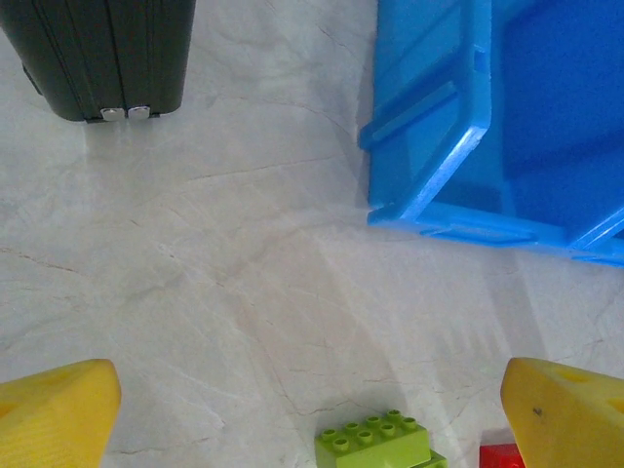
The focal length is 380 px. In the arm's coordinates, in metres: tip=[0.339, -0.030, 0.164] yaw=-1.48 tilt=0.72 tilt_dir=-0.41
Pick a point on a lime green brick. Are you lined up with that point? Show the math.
Lime green brick: pixel (391, 441)
Going straight down, the gripper lands at: (213, 334)
Offset right in the picture ≈ 0.101 m
Offset up in the picture ≈ -0.063 m
Picture right, in the arm's axes = (cos(yaw), sin(yaw)) = (cos(-1.48), sin(-1.48)) = (0.091, -0.996)
Picture up, in the arm's axes = (-sin(yaw), cos(yaw)) = (0.996, 0.091)
Move = offset right × picture right + offset up × picture up = 0.101 × (0.091, -0.996) + (-0.063) × (0.996, 0.091) = (-0.054, -0.106) m
New position = tip + move = (0.339, -0.030) + (-0.054, -0.106) = (0.285, -0.136) m
Length of the move = √((-0.054)² + (-0.106)²) = 0.119 m
Lined up (within 0.02 m)? 0.119 ≥ 0.02, so no
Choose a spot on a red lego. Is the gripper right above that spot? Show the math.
Red lego: pixel (497, 453)
Going straight down, the gripper lands at: (213, 334)
Offset right in the picture ≈ 0.204 m
Offset up in the picture ≈ -0.093 m
Picture right, in the arm's axes = (cos(yaw), sin(yaw)) = (cos(-1.48), sin(-1.48)) = (0.091, -0.996)
Picture up, in the arm's axes = (-sin(yaw), cos(yaw)) = (0.996, 0.091)
Move = offset right × picture right + offset up × picture up = 0.204 × (0.091, -0.996) + (-0.093) × (0.996, 0.091) = (-0.074, -0.212) m
New position = tip + move = (0.339, -0.030) + (-0.074, -0.212) = (0.265, -0.242) m
Length of the move = √((-0.074)² + (-0.212)²) = 0.225 m
Lined up (within 0.02 m)? 0.225 ≥ 0.02, so no
